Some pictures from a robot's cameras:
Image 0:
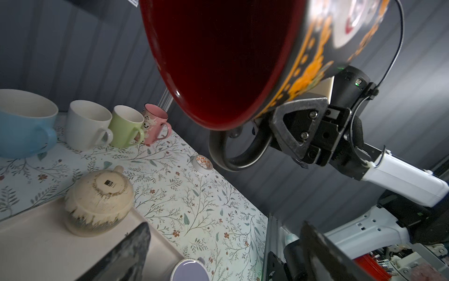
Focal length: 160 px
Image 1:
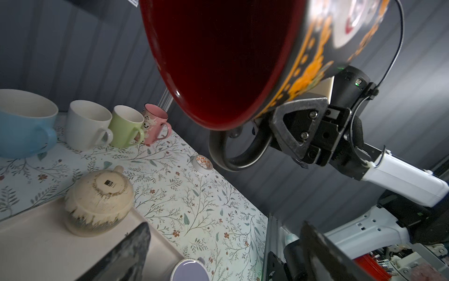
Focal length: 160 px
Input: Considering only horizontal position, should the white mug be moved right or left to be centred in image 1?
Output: right
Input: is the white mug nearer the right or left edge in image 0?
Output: left
